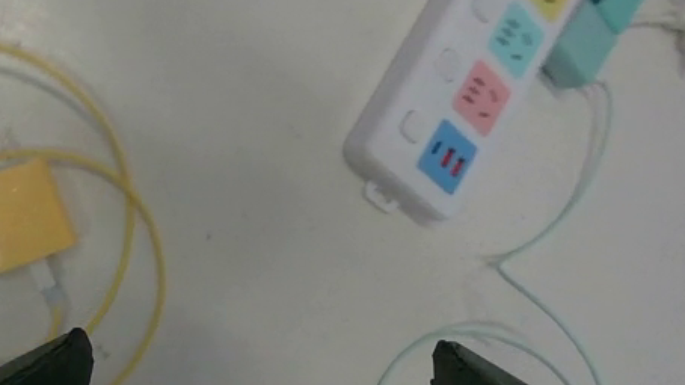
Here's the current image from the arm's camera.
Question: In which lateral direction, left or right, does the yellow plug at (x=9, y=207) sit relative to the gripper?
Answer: Left

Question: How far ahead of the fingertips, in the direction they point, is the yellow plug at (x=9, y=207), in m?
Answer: About 0.107 meters

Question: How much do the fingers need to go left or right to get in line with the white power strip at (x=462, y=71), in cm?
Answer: 10.7 centimeters to the right

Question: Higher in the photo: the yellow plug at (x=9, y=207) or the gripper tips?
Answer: The yellow plug at (x=9, y=207)

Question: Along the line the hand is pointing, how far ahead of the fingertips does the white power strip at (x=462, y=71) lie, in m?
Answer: About 0.232 meters

